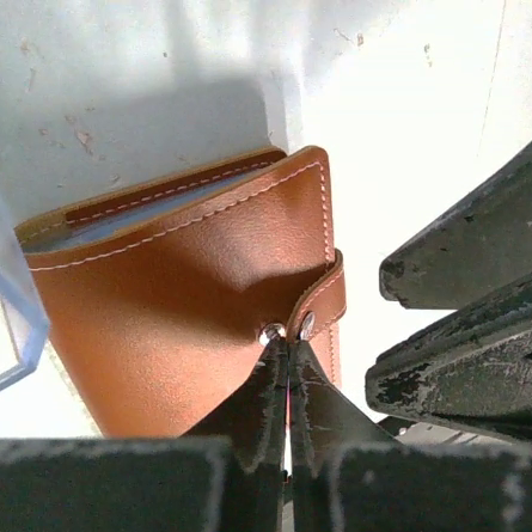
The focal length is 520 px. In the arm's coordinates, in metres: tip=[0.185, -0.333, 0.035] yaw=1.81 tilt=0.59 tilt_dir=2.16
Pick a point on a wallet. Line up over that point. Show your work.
Wallet: at (188, 266)
Spot straight below the gripper: (245, 302)
Gap right in the image ≈ -0.023 m
Gap up in the image ≈ 0.034 m
Image right, in the arm's axes = (cos(yaw), sin(yaw)) = (cos(1.81), sin(1.81)) = (-0.237, 0.972)
Image up, in the arm's axes = (-sin(yaw), cos(yaw)) = (-0.972, -0.237)
Move = gap right * image right + gap up * image up = -0.023 * (-0.237, 0.972) + 0.034 * (-0.972, -0.237) = (-0.028, -0.030) m
New position = tip + move = (0.185, -0.333) + (-0.028, -0.030) = (0.157, -0.363) m
Distance to move = sqrt((-0.028)^2 + (-0.030)^2) = 0.041 m
Lined up before the move (within 0.02 m)? 0.041 >= 0.02, so no
